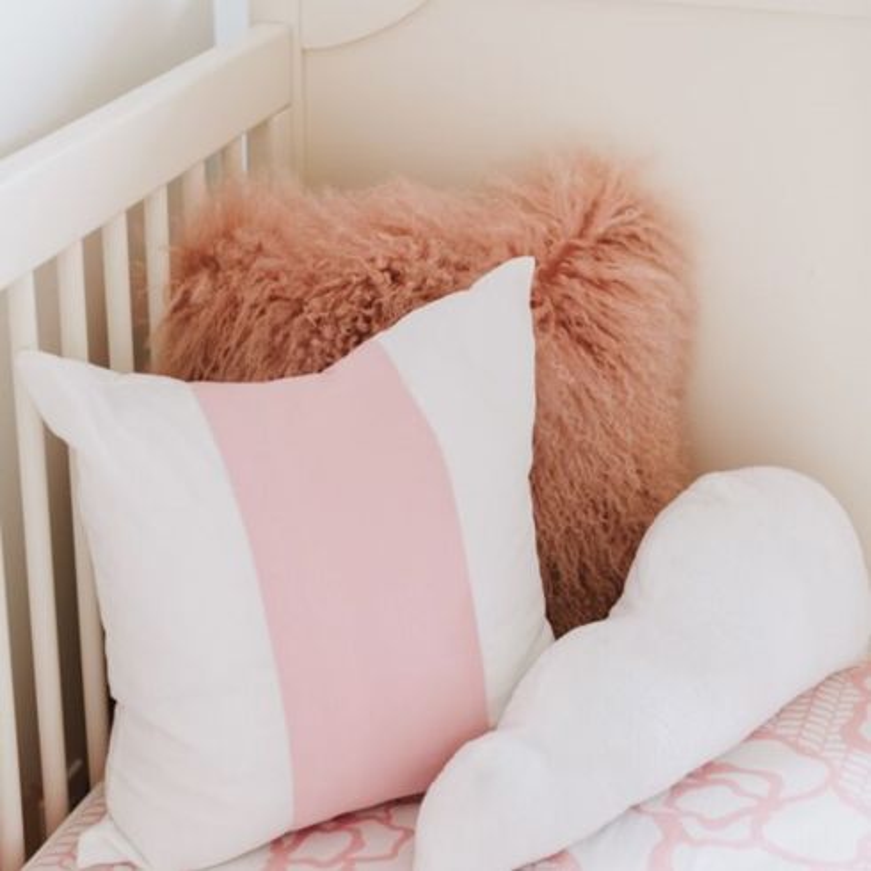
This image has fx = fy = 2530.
> Range to the crib slat at column 39, row 566 (feet)? Tell me briefly.
It's about 7 feet away.
> Please report the distance between the lens and the fluffy pink sheepskin pillow at column 432, row 251. Answer in feet. Tell me briefly.
Roughly 7 feet.
> How far is the spot at pixel column 395, row 134 from me, looking through this camera (feet)? Tell me briefly.
Roughly 8 feet.
> Has the spot at pixel column 214, row 32 got more than 5 feet of space between it and the camera?
yes
> Depth reading at the spot at pixel column 598, row 585 (feet)? Tell me briefly.
Approximately 7 feet.
